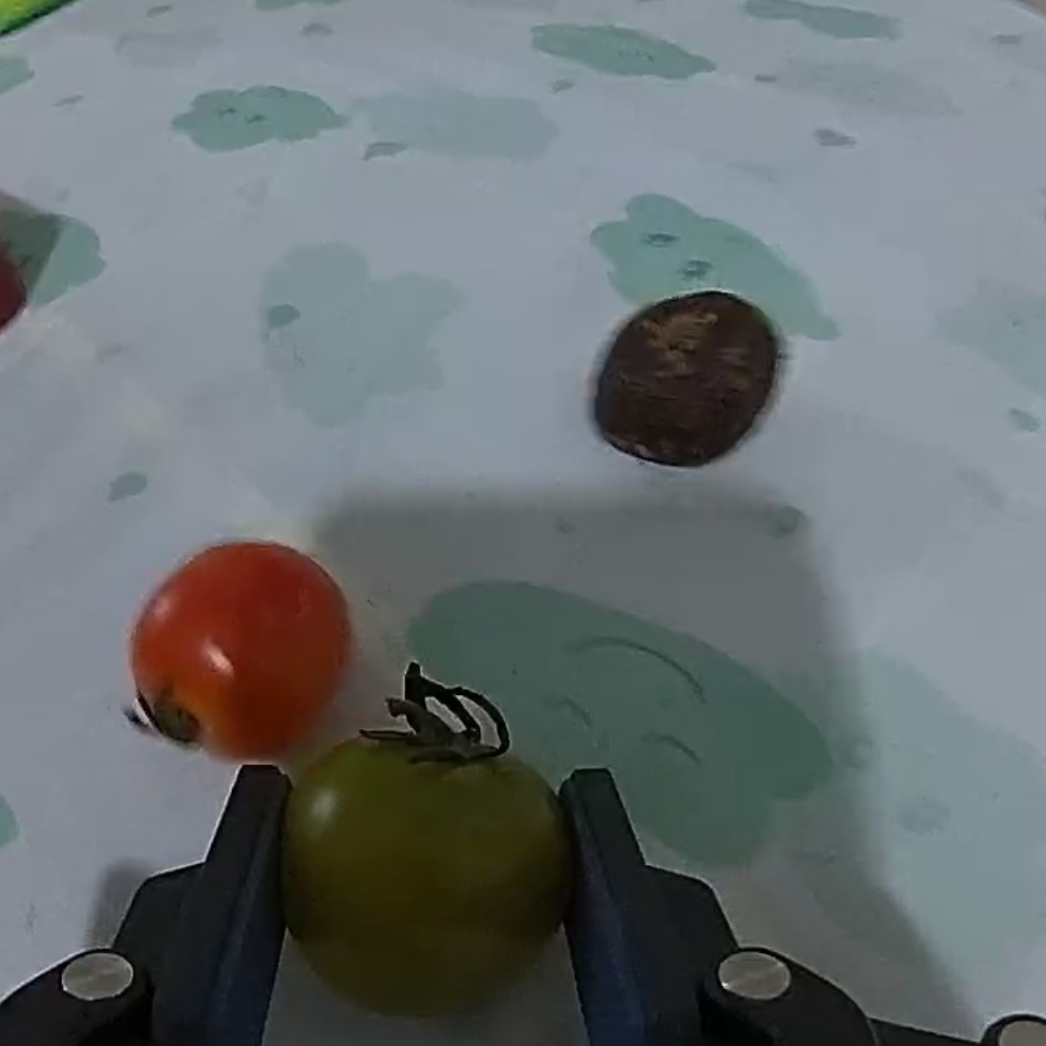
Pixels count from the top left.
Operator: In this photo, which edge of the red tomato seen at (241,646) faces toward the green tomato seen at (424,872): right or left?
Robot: Right
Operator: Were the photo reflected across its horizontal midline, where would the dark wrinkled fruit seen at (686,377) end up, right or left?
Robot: Right
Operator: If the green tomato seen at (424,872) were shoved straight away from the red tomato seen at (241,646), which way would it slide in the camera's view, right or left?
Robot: Right
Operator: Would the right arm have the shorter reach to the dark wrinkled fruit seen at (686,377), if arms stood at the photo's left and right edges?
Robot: Yes
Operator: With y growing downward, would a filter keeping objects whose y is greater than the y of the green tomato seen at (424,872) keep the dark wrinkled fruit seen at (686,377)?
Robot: No
